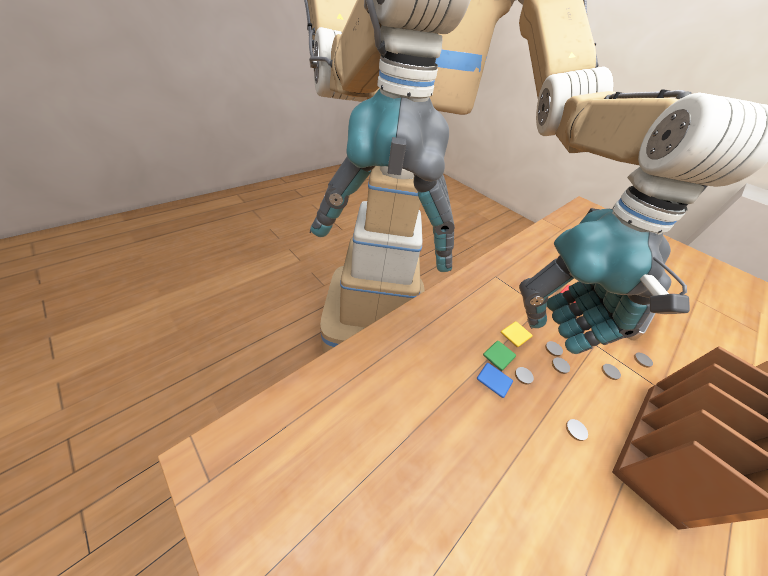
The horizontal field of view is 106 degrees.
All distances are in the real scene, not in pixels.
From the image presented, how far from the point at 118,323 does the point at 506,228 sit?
269.8 cm

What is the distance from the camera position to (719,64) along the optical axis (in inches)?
62.14

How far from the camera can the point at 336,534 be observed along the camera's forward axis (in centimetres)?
39.3

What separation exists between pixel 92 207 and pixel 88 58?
855 millimetres

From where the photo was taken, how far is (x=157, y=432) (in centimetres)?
113.0

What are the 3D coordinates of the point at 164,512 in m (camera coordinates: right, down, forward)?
(-0.730, 0.747, 0.971)

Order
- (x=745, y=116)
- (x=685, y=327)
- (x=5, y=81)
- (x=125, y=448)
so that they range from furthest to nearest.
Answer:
(x=5, y=81), (x=125, y=448), (x=685, y=327), (x=745, y=116)

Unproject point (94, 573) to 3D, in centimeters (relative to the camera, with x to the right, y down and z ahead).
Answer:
(-85.2, 84.0, 85.8)

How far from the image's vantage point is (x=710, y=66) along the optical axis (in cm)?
160.3

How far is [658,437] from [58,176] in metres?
2.83

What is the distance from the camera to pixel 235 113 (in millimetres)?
2133

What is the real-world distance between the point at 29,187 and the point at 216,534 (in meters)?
2.41

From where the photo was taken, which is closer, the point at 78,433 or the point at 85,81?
the point at 78,433

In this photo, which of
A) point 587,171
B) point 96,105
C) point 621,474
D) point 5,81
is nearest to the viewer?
point 621,474

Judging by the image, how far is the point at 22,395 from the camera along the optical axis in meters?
1.16

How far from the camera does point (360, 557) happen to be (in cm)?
38.0

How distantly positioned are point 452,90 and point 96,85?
207.2cm

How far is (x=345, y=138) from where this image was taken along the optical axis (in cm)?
287.6

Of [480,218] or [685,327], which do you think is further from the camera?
[480,218]

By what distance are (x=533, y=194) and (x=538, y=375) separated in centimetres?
241.9

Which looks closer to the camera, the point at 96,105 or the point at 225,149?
the point at 96,105

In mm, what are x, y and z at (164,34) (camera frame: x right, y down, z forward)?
(-1257, -1451, 1670)

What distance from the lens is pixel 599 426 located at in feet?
1.79
